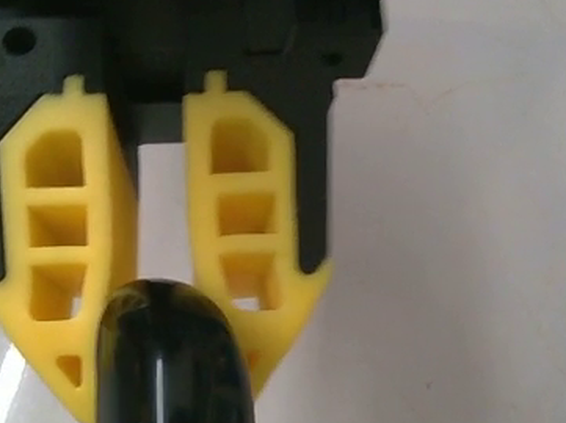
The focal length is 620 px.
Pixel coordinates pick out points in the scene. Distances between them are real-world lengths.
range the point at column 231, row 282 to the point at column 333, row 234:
25.6 centimeters.
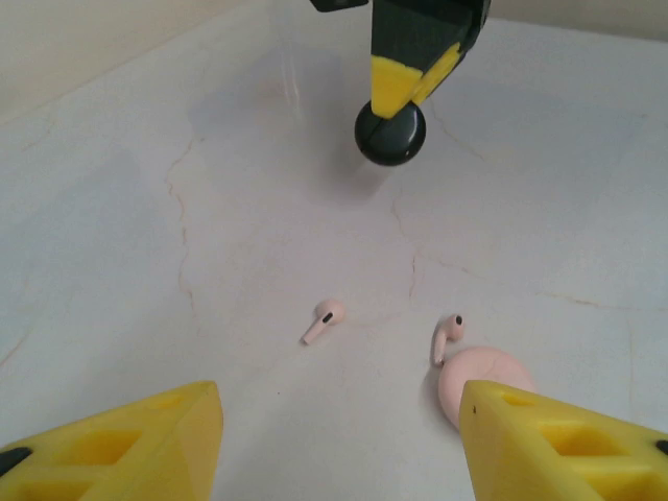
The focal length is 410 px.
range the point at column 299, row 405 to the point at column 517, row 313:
14.5 centimeters.
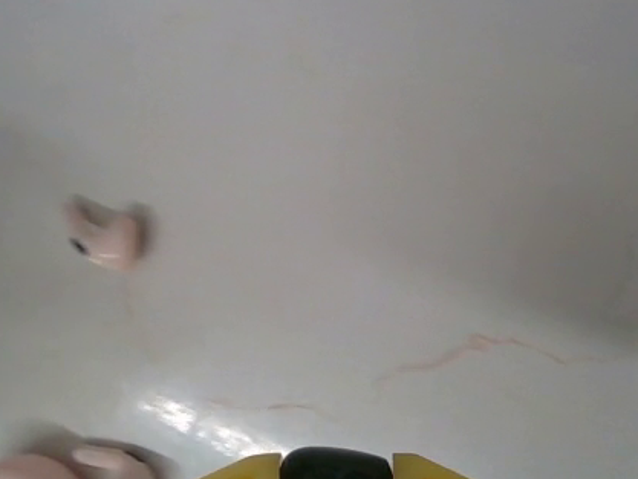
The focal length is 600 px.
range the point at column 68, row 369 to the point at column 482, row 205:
14.2 centimeters.
